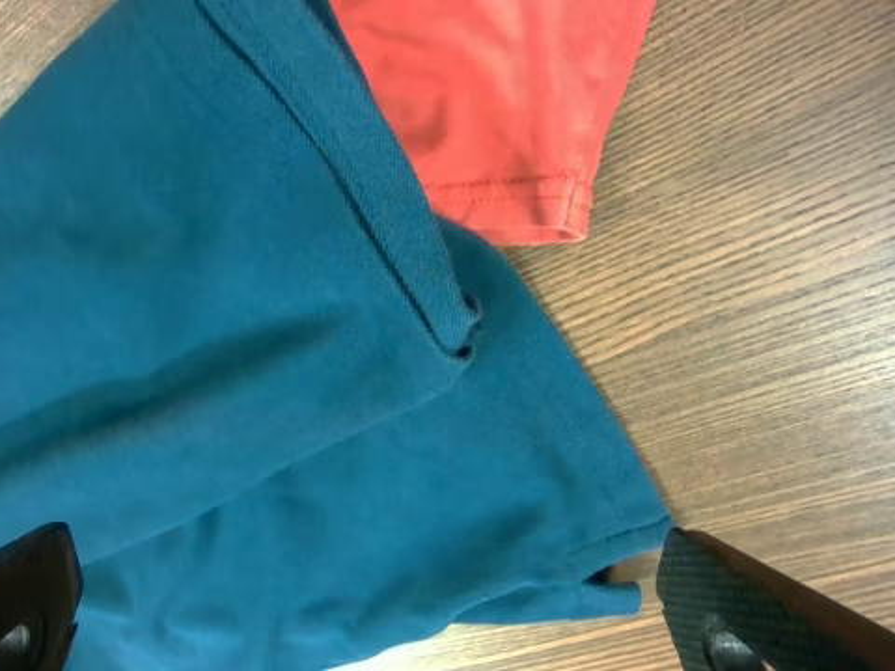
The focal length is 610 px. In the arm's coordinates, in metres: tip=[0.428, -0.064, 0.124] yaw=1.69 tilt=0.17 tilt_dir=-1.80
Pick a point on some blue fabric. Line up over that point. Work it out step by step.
Blue fabric: at (157, 347)
Spot straight below the gripper: (431, 341)
Offset right in the image: about -0.106 m
Offset up in the image: about -0.023 m
Image right, in the arm's axes = (cos(yaw), sin(yaw)) = (cos(1.69), sin(1.69)) = (-0.119, 0.993)
Image up, in the arm's axes = (-sin(yaw), cos(yaw)) = (-0.993, -0.119)
Move = offset right * image right + offset up * image up = -0.106 * (-0.119, 0.993) + (-0.023) * (-0.993, -0.119) = (0.035, -0.103) m
New position = tip + move = (0.428, -0.064) + (0.035, -0.103) = (0.463, -0.167) m
Length of the move = sqrt(0.035^2 + (-0.103)^2) = 0.109 m
Lined up to begin with (within 0.02 m)? 0.109 >= 0.02, so no
